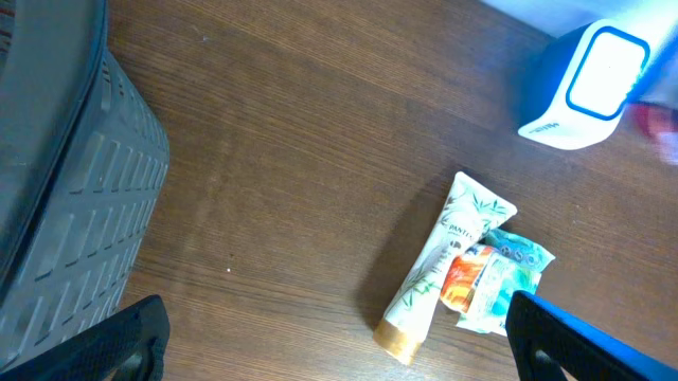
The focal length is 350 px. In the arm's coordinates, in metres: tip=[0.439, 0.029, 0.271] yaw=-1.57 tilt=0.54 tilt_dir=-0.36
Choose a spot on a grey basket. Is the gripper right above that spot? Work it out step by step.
Grey basket: at (71, 270)
Where the gripper would land: (285, 233)
Error right in the picture: about -0.112 m
Error up in the picture: about -0.002 m
Picture right, in the arm's axes = (cos(yaw), sin(yaw)) = (cos(-1.57), sin(-1.57)) = (0.001, -1.000)
Picture up, in the arm's axes = (-sin(yaw), cos(yaw)) = (1.000, 0.001)
Move = error right * picture right + error up * picture up = -0.112 * (0.001, -1.000) + (-0.002) * (1.000, 0.001) = (-0.002, 0.112) m
Goal = tip + move = (0.439, 0.029) + (-0.002, 0.112) = (0.437, 0.141) m
Distance to move = sqrt((-0.002)^2 + 0.112^2) = 0.112 m
Lined up (within 0.02 m)? 0.112 >= 0.02, so no
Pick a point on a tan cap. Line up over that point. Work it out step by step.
Tan cap: at (400, 345)
Where the gripper would land: (285, 233)
Error right in the picture: about 0.119 m
Error up in the picture: about -0.113 m
Picture right, in the arm's axes = (cos(yaw), sin(yaw)) = (cos(-1.57), sin(-1.57)) = (0.001, -1.000)
Picture up, in the arm's axes = (-sin(yaw), cos(yaw)) = (1.000, 0.001)
Move = error right * picture right + error up * picture up = 0.119 * (0.001, -1.000) + (-0.113) * (1.000, 0.001) = (-0.113, -0.119) m
Goal = tip + move = (0.439, 0.029) + (-0.113, -0.119) = (0.326, -0.090) m
Distance to move = sqrt((-0.113)^2 + (-0.119)^2) = 0.164 m
Lined up to begin with (within 0.02 m)? 0.164 >= 0.02, so no
